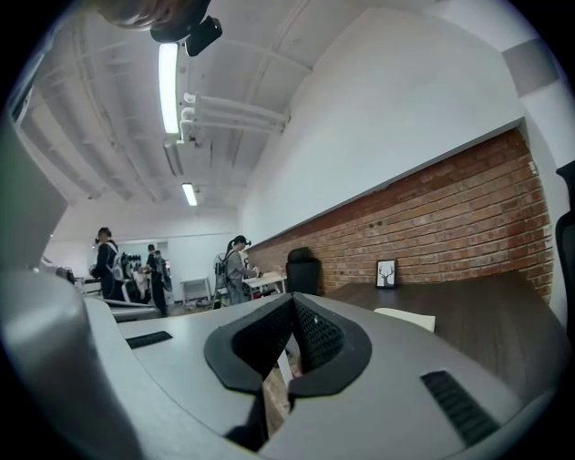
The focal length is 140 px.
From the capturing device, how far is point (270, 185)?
2.160m

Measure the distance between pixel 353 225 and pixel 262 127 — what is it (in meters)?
1.688

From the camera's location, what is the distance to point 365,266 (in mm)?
971

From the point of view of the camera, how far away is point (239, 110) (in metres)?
1.311

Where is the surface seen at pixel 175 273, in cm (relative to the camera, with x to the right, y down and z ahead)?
(-337.1, 131.7, 340.5)

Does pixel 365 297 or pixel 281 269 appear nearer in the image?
pixel 365 297

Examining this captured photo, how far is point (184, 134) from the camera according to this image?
133.0 centimetres

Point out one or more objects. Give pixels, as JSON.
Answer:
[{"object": "folder", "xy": [410, 317]}]

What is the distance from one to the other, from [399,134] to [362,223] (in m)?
0.666

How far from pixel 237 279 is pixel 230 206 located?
317.8cm

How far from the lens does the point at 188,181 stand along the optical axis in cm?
269.7

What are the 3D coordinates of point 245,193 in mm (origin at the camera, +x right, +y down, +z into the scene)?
(-1185, -1025, 3722)

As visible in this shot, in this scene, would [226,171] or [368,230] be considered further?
[226,171]

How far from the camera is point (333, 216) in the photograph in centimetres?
125.0

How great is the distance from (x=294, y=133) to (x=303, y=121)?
19.7cm

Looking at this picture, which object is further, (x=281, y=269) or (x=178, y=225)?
(x=178, y=225)

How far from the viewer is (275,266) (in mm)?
2535

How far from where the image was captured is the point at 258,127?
61.17 inches
